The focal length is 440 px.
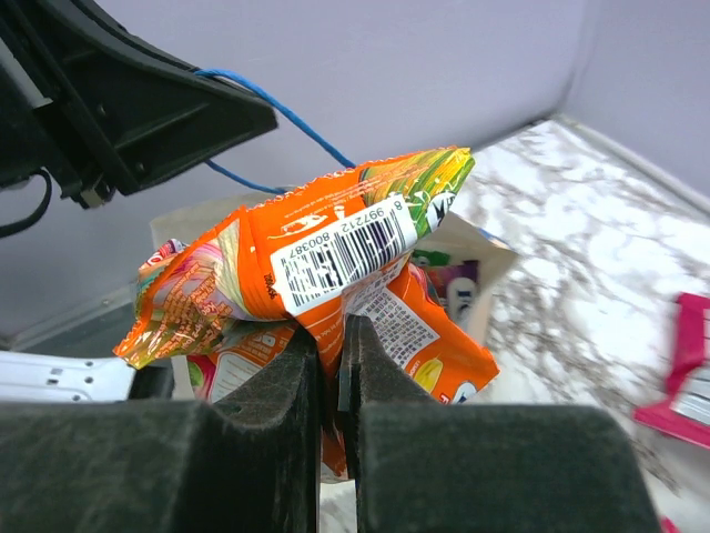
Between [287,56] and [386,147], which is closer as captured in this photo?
[287,56]

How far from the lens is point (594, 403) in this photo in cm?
49.3

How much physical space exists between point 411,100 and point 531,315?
0.37 metres

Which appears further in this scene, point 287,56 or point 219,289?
point 287,56

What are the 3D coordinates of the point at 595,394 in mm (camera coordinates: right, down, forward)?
(274, 145, 499)

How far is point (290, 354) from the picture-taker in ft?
0.34

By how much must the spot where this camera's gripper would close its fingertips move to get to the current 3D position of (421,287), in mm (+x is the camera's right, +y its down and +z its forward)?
(30, -12, 7)

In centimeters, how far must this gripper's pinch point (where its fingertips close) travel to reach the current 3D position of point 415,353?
3.2

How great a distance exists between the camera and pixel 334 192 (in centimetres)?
11.3

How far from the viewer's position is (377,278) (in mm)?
124

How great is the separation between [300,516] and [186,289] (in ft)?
0.23

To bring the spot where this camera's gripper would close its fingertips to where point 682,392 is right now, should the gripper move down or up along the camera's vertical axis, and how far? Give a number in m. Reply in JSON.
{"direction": "down", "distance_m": 0.103}

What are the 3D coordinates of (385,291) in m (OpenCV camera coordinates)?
(0.010, 0.008, 0.148)

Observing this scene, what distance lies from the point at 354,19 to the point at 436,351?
532 millimetres

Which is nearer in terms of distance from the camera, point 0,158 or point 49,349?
point 0,158

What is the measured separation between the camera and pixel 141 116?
0.20m

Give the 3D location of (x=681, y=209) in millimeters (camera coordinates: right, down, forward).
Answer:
(487, -89, 648)

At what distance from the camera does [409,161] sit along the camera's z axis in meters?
0.12

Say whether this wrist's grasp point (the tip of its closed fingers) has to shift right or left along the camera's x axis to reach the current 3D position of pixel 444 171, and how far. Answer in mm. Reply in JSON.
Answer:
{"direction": "right", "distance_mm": 29}

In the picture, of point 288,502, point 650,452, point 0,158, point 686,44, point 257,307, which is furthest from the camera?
point 686,44

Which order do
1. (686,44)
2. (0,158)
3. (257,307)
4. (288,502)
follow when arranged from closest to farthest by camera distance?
(288,502) → (257,307) → (0,158) → (686,44)

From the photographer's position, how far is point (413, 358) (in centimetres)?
15.8

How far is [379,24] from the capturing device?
0.58 m

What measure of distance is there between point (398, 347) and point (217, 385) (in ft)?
0.21

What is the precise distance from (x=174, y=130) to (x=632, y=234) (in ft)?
2.11

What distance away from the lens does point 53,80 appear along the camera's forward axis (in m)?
0.18

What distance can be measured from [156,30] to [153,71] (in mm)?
354
